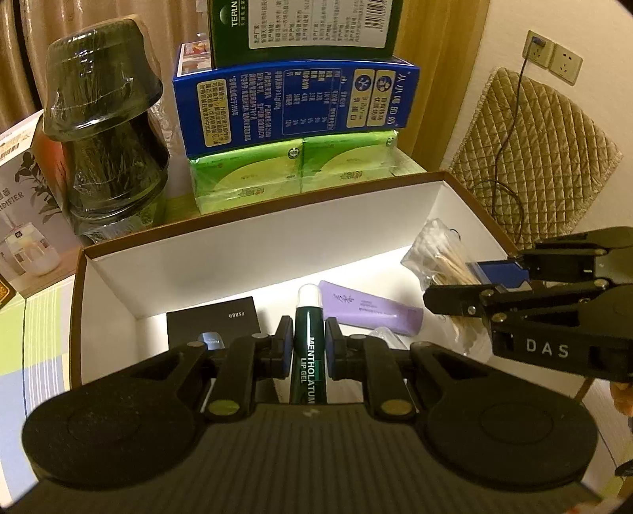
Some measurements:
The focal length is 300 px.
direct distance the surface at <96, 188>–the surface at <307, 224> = 21.4 centimetres.
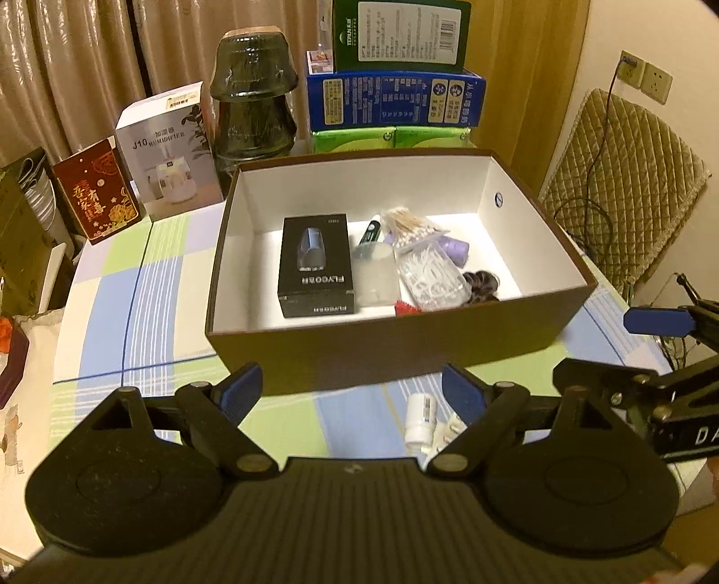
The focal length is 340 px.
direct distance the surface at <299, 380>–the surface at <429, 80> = 44.7 centimetres.
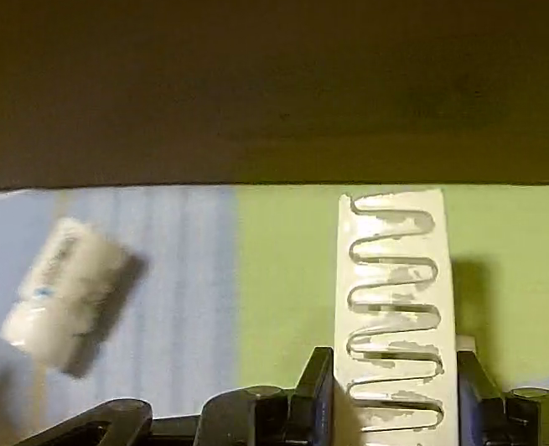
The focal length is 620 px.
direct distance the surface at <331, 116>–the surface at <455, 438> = 10.1 centimetres.
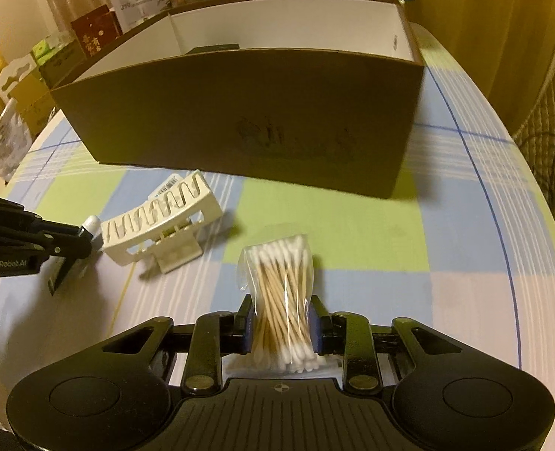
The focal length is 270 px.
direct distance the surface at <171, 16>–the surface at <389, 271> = 46.7 centimetres.
